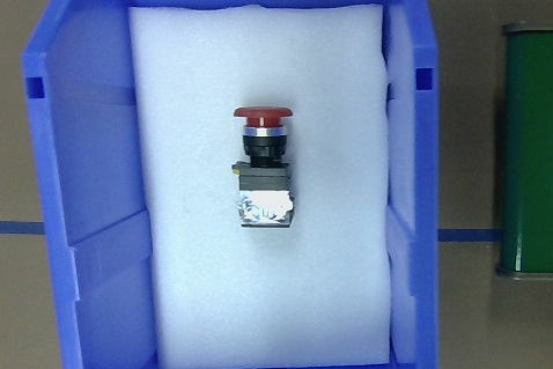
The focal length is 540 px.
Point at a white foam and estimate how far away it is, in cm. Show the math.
Position in the image: (295, 296)
Opposite edges: (257, 7), (264, 365)
Size in pixels = √((264 − 257)² + (365 − 7)²) = 358 px
Actual size ≈ 25.2 cm
Depth = focal length × actual size ÷ size in pixels = 540 × 25.2 ÷ 358 = 38.0 cm
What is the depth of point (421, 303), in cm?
28.2
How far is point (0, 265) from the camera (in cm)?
41.8
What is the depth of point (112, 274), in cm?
32.3
